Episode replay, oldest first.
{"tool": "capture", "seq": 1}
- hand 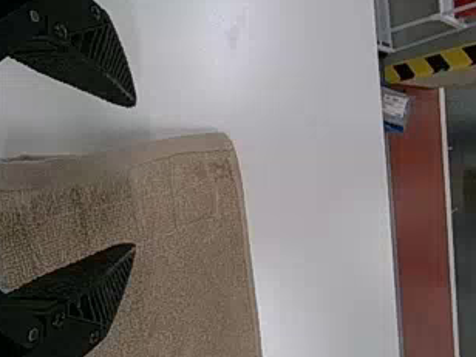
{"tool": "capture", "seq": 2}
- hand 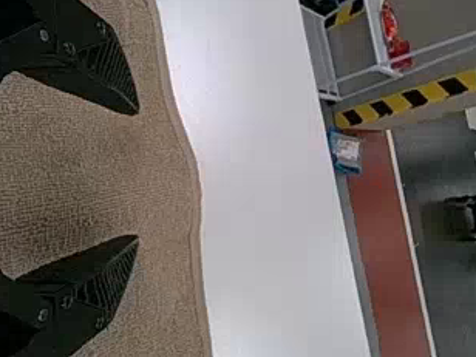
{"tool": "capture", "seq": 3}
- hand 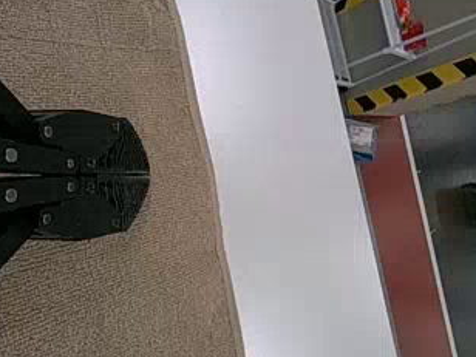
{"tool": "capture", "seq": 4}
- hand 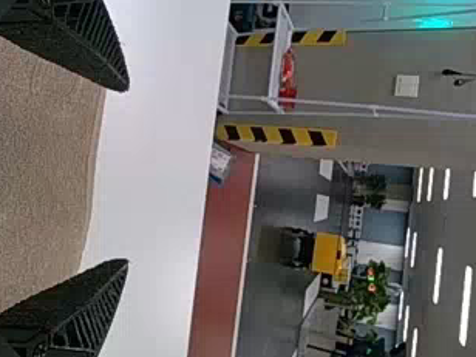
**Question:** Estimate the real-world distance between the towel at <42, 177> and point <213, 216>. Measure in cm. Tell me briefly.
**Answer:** 221.9 cm or so.

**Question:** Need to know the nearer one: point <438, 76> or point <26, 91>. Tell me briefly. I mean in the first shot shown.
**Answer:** That would be point <26, 91>.

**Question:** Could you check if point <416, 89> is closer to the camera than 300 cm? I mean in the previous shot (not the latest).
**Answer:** yes

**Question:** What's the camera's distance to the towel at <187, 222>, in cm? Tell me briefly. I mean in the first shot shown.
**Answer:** Looks like 24.8 cm.

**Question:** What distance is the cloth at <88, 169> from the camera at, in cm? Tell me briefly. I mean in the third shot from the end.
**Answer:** That's 21.1 cm.

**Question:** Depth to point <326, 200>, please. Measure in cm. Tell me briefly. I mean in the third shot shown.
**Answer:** 36.8 cm, roughly.

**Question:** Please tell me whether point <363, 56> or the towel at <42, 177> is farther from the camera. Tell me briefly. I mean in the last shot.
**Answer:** Point <363, 56> lies farther out.

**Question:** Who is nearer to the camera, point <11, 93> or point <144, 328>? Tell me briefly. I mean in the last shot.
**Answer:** Closer: point <11, 93>

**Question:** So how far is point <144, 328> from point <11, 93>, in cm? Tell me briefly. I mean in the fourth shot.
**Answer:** My estimate is 30.9 cm.

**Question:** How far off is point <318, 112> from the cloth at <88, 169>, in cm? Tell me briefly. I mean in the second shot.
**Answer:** ~30.3 cm

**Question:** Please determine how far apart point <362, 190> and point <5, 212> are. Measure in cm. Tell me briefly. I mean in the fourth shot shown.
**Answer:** Looks like 1486.6 cm.

